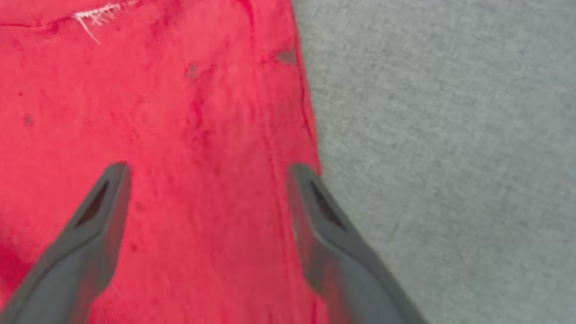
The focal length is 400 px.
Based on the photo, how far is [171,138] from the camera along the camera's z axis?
6.18 inches

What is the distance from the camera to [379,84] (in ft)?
0.556

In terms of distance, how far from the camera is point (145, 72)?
0.503 ft

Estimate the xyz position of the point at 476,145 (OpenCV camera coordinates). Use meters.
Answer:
(0.075, -0.007, 0.178)

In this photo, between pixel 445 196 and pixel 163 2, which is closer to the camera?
pixel 163 2

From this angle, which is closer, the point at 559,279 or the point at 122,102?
the point at 122,102

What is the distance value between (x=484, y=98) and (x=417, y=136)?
0.031 m

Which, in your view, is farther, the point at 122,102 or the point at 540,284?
the point at 540,284

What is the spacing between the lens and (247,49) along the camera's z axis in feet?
0.515

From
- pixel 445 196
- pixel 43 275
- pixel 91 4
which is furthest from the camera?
pixel 445 196

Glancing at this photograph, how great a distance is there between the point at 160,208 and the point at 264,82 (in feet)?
0.220

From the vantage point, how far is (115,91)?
0.153m

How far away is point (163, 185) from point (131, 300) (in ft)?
0.168

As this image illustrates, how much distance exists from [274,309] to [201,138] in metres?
0.077

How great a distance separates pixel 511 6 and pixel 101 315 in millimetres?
212

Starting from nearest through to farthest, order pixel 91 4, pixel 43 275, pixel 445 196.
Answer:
pixel 43 275 → pixel 91 4 → pixel 445 196

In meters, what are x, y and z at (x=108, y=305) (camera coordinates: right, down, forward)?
(-0.075, 0.061, 0.156)

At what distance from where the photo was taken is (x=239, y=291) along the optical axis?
0.540 feet

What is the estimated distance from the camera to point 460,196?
0.179 meters

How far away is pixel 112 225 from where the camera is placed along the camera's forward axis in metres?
0.083

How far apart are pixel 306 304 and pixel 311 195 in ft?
0.283

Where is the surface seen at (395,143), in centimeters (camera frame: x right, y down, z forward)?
(4.2, -0.8, 17.3)

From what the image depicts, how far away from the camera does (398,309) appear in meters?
0.073
